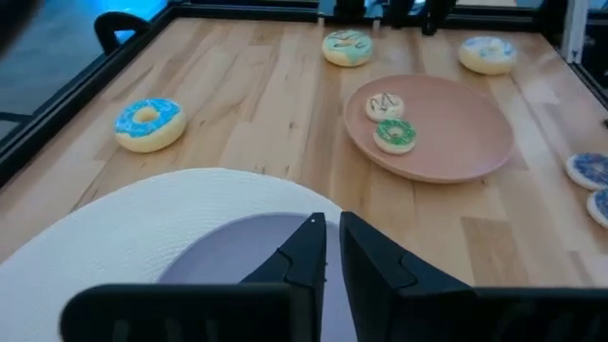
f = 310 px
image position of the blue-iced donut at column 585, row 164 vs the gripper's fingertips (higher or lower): higher
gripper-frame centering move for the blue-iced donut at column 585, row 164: 290 mm to the right, 47 mm down
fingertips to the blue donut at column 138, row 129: 326 mm
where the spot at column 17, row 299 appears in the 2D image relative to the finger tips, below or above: below
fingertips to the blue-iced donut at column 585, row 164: 365 mm
